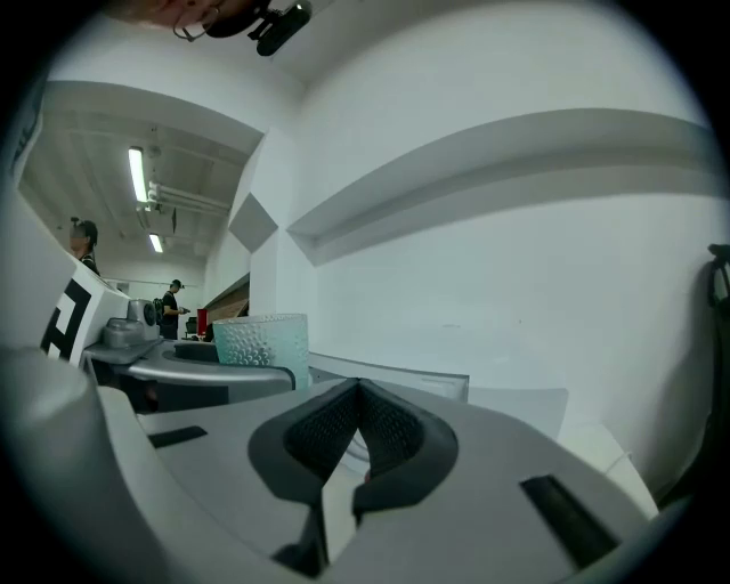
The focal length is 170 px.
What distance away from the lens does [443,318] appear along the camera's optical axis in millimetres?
434

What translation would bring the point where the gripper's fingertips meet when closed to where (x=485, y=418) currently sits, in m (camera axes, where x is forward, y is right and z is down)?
(-0.053, 0.057, -0.001)

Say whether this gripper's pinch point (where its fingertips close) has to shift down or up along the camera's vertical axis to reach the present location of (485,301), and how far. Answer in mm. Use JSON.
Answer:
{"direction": "up", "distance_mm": 32}

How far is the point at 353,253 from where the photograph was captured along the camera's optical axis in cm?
64.5

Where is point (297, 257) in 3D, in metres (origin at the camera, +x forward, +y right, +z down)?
(0.733, -0.302, -0.160)

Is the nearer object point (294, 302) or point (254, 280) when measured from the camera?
point (294, 302)

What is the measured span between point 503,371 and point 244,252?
1.664 m

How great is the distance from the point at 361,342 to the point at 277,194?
0.735 meters

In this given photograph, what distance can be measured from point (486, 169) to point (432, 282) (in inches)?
14.34

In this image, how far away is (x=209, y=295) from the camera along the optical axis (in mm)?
2749

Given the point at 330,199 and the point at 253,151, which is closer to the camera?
the point at 330,199

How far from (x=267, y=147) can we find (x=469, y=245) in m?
0.985

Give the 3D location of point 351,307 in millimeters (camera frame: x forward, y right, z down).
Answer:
(633, -48, 54)

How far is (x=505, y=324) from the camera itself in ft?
1.107

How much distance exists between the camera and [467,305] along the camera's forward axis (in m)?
0.398

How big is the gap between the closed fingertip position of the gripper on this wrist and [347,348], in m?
0.556

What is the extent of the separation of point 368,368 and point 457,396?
123 millimetres

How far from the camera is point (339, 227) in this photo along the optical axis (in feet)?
2.304

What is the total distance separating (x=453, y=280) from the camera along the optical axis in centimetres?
42.3

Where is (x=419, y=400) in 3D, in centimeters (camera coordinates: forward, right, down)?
(7.5, 2.7, 5.3)

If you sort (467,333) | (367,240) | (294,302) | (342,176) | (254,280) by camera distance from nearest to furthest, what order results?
(467,333)
(342,176)
(367,240)
(294,302)
(254,280)

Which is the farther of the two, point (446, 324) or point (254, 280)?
point (254, 280)

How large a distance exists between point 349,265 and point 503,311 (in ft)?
1.701

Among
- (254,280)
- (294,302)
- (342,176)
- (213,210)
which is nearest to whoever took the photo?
(342,176)

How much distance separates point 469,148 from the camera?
0.314 meters

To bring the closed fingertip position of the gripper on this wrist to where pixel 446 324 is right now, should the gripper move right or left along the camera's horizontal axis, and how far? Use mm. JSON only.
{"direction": "right", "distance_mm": 223}

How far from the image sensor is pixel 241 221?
2.398 feet
